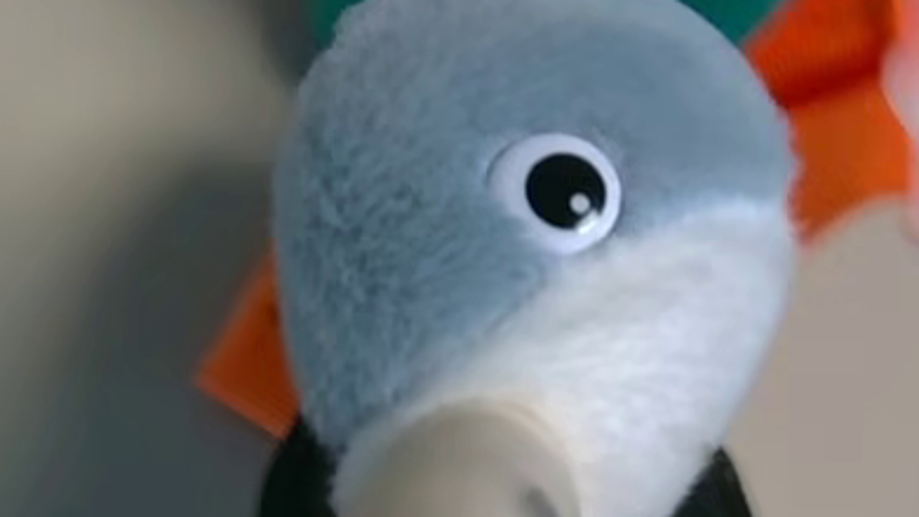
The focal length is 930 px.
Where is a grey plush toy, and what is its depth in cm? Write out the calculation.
Position in the image: (534, 175)
Opposite edges: (283, 317), (776, 317)
Size in the image = 776 - 283 = 493 px
Real size: about 4.6 cm
Distance = focal length * real size / size in the image = 930 * 4.6 / 493 = 8.7 cm
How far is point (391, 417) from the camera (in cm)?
8.1
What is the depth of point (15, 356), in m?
0.143
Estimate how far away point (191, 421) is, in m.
0.152
